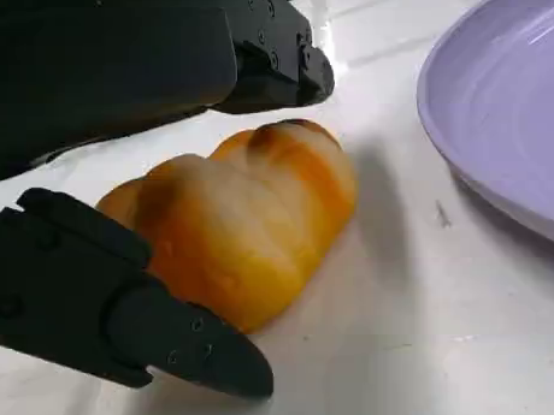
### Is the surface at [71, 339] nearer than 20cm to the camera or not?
yes

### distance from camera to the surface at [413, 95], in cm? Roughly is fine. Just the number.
22

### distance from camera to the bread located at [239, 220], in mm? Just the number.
133

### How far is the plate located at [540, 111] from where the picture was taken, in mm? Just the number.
173

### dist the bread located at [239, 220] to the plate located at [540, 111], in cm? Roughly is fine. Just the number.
12

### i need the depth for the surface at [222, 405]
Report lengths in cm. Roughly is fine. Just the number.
13

